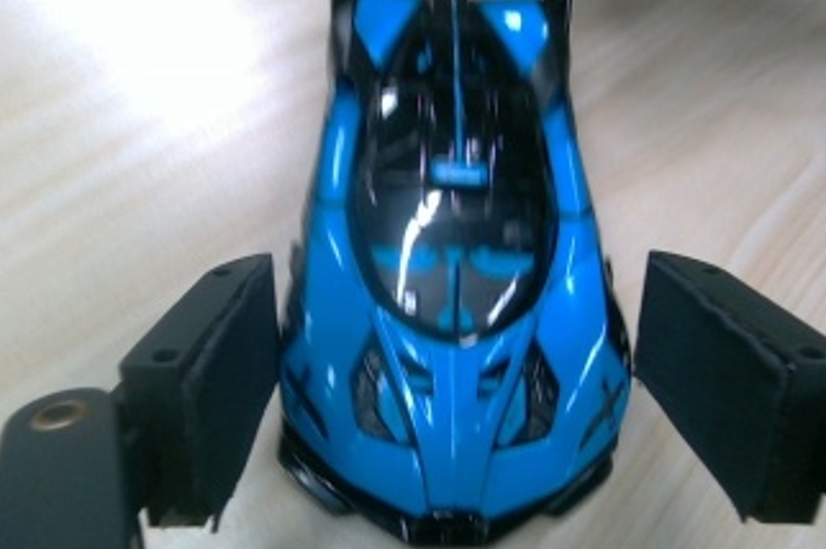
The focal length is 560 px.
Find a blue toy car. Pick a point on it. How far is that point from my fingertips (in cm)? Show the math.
Where the fingertips would meet: at (453, 291), depth: about 11.4 cm
Blue toy car: at (455, 357), depth: about 10.6 cm
Ahead = object depth - fingertip depth = 10.6 - 11.4 = -0.8 cm
Right of the fingertips: about 0.0 cm
Down from the fingertips: about 1.2 cm
Distance = sqrt(ahead^2 + right^2 + down^2) = sqrt((-0.8)^2 + 0.0^2 + 1.2^2) = 1.4 cm
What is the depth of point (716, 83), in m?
0.188
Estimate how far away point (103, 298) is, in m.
0.134
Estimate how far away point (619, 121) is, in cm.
17.6
